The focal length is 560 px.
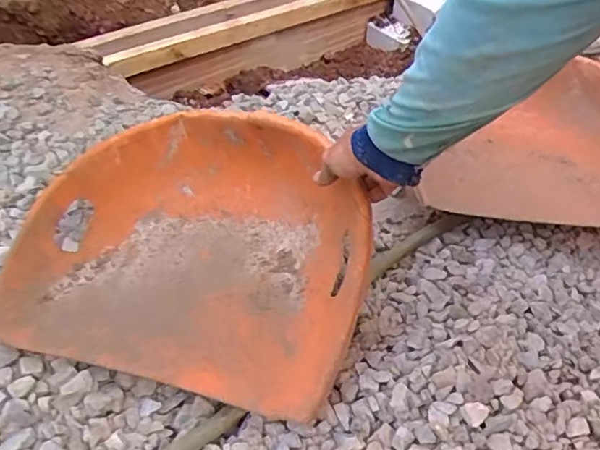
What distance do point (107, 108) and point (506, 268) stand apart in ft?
2.377

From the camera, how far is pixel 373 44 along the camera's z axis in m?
2.076

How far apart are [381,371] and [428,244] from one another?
0.256 metres

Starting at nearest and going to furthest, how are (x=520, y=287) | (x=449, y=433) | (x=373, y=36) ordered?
(x=449, y=433) < (x=520, y=287) < (x=373, y=36)

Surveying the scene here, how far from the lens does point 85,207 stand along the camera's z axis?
2.591 ft

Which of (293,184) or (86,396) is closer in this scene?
(86,396)

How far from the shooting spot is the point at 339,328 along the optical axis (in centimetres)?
58.6

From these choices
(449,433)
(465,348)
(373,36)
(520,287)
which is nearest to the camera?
(449,433)

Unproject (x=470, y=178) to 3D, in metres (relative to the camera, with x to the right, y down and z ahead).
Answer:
(0.263, -0.072, 0.855)

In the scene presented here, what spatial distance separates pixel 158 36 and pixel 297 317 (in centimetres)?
129.8

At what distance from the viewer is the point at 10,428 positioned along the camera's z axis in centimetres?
53.5

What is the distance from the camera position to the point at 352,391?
1.926 feet

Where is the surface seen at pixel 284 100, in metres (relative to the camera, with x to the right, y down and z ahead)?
(-0.031, -0.242, 1.085)

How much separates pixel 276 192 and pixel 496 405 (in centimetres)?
40.3

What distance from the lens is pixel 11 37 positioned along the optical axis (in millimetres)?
1691

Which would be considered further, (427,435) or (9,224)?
(9,224)

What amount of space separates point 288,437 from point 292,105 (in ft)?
2.247

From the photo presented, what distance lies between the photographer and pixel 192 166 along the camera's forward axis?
82.9cm

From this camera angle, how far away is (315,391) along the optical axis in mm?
544

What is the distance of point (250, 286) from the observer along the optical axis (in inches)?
27.13

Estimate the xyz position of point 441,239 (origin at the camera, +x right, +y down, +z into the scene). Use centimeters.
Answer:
(20.5, 2.2, 80.5)

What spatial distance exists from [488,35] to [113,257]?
54.6 cm

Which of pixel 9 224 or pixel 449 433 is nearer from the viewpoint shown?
pixel 449 433
